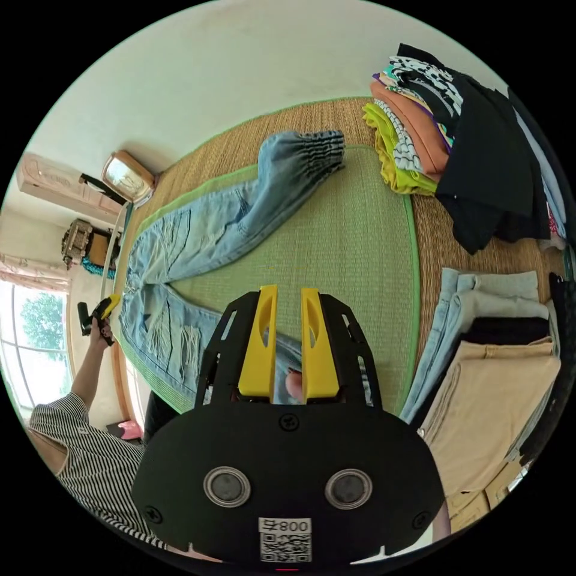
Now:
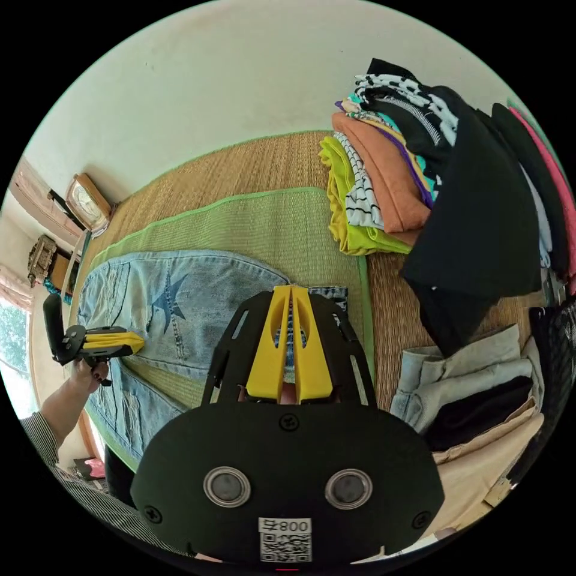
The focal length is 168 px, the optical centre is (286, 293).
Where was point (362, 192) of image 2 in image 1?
[405, 147]
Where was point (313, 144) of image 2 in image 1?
[356, 109]
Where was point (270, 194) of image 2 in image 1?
hidden
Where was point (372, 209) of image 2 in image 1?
[414, 158]
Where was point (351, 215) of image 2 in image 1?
[399, 162]
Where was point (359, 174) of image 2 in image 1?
[401, 134]
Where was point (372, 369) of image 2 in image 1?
[418, 283]
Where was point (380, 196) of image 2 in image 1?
[418, 149]
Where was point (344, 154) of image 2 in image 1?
[387, 118]
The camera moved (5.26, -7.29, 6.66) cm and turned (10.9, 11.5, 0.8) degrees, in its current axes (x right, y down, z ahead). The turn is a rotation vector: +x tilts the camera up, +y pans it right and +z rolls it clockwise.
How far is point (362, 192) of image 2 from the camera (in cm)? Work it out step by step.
Match in image 1: (405, 147)
Lens distortion: too large to triangulate
Estimated depth ≈ 17.9 cm
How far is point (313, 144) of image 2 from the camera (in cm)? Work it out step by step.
Match in image 1: (356, 109)
Lens distortion: too large to triangulate
Estimated depth ≈ 34.0 cm
